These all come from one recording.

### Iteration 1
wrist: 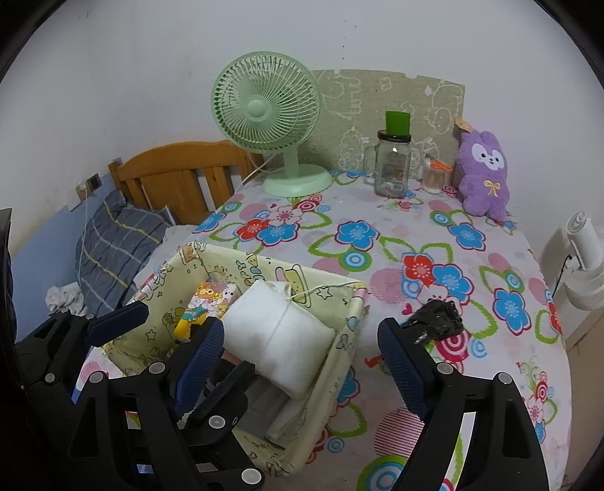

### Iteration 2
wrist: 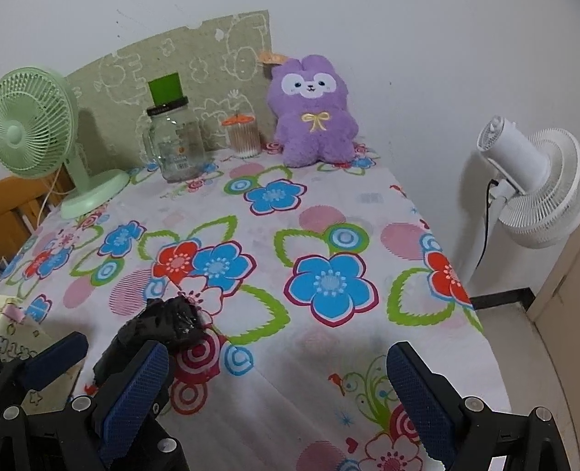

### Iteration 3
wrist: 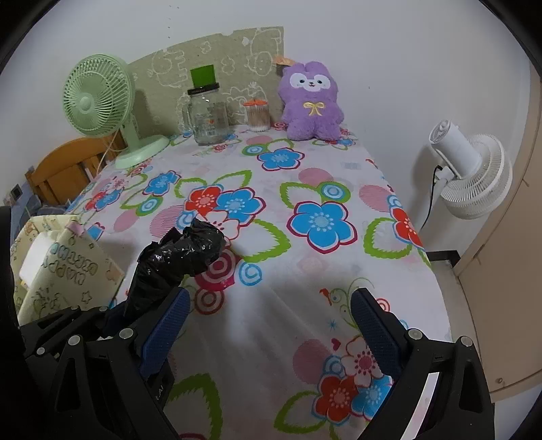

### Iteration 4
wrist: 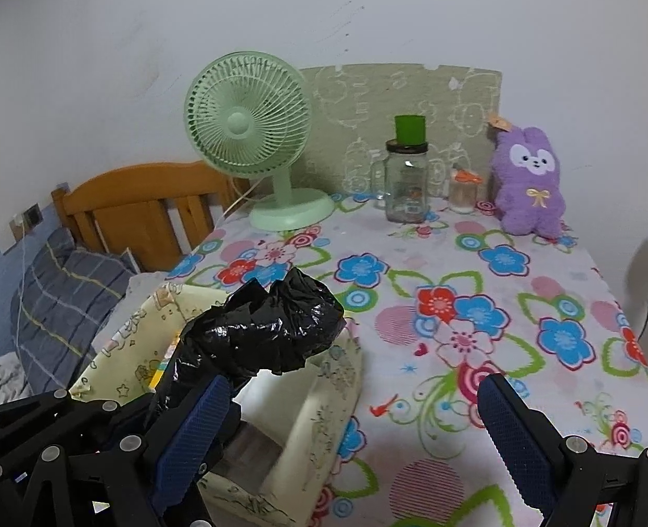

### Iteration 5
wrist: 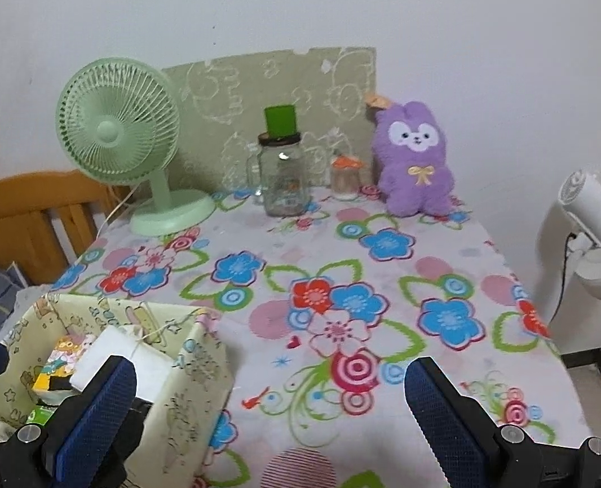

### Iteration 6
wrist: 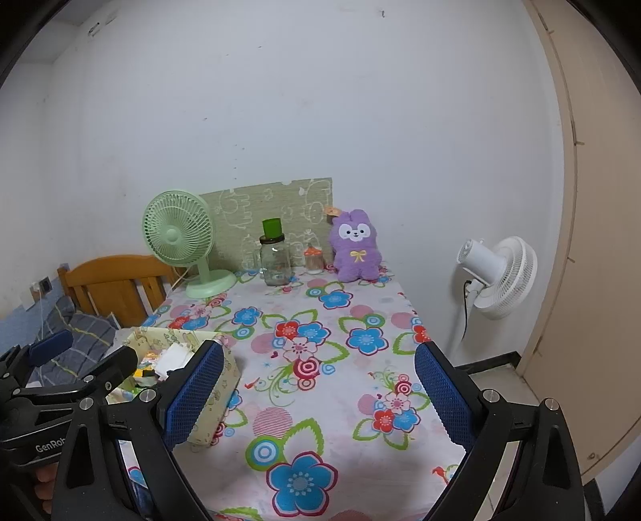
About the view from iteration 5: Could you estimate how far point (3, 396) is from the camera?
approx. 206 millimeters
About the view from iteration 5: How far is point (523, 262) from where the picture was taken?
approx. 783 millimeters
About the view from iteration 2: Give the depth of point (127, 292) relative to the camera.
approx. 260 millimeters
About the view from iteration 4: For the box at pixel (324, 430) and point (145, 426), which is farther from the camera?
the box at pixel (324, 430)
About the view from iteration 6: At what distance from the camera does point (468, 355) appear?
approx. 1046 millimeters
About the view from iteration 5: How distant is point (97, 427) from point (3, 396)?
approx. 268 millimeters
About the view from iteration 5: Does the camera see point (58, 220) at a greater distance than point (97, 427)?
yes
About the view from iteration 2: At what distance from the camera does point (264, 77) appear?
approx. 495 millimeters
